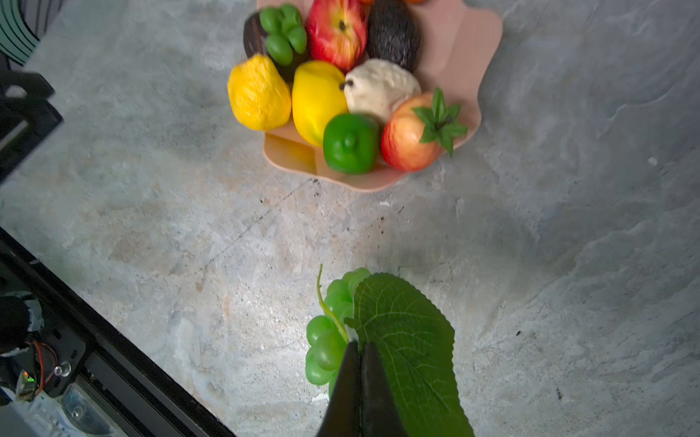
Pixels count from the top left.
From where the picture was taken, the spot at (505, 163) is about 11 inches away.
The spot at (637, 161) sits 10 inches from the camera.
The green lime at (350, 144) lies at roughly 7 inches from the camera.
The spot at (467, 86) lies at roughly 9 inches from the camera.
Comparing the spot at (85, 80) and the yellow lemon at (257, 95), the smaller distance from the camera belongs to the yellow lemon at (257, 95).
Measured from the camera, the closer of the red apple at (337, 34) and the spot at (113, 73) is the red apple at (337, 34).
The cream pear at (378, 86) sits 8 inches from the camera.
